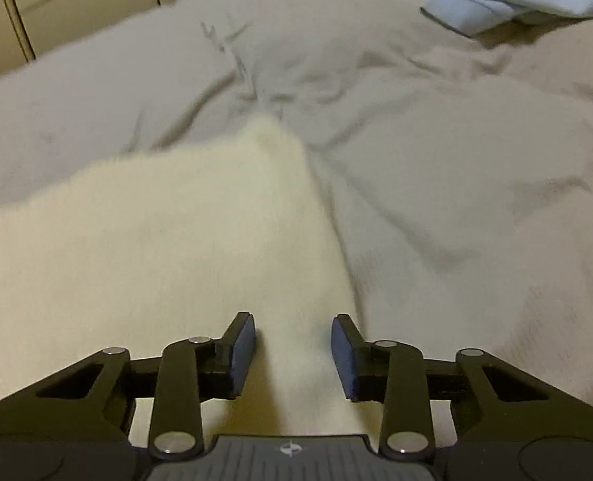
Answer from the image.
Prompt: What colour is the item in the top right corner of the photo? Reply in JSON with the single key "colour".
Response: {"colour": "light blue"}

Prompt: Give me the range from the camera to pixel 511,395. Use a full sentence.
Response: The scene depth at pixel 511,395 is 7.5 cm.

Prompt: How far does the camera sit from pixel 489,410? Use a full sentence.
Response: The scene depth at pixel 489,410 is 6.3 cm.

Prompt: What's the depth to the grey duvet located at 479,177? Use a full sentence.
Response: The grey duvet located at 479,177 lies at roughly 23.0 cm from the camera.

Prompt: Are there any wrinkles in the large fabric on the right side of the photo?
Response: Yes, the fabric on the right side has visible wrinkles.

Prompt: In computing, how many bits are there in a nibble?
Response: A nibble has four bits.

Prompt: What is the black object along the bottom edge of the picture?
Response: It is a robotic gripper with two fingers.

